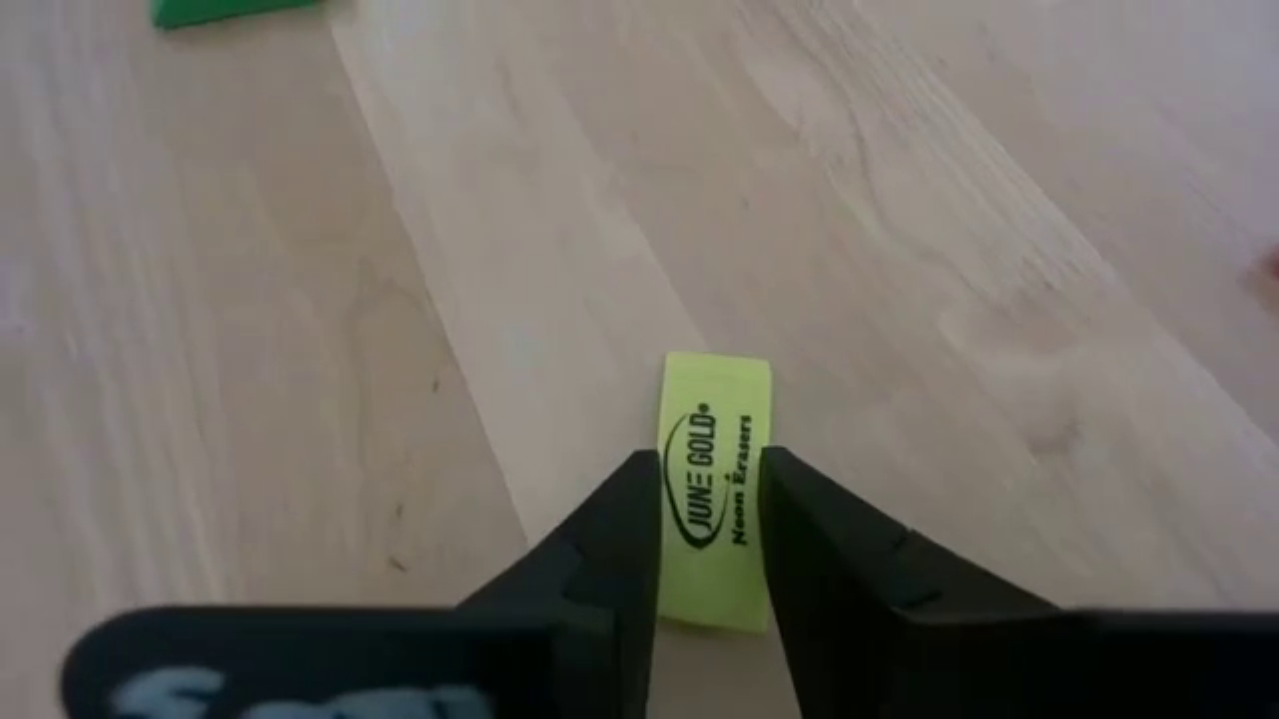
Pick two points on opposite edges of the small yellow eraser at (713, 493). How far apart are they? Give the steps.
Real size ~ 4.6 cm
Edges: (712, 625), (715, 356)
Apparent size = sqrt((715 - 712)**2 + (625 - 356)**2) = 269 px
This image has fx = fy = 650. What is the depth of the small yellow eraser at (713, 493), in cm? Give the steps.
Depth = focal length * real size / apparent size = 650 * 4.6 / 269 = 11.1 cm
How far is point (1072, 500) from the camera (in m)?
0.12
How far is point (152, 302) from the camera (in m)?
0.13
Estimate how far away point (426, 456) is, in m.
0.12
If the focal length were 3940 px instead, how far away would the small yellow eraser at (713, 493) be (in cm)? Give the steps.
Depth = focal length * real size / apparent size = 3940 * 4.6 / 269 = 67.4 cm
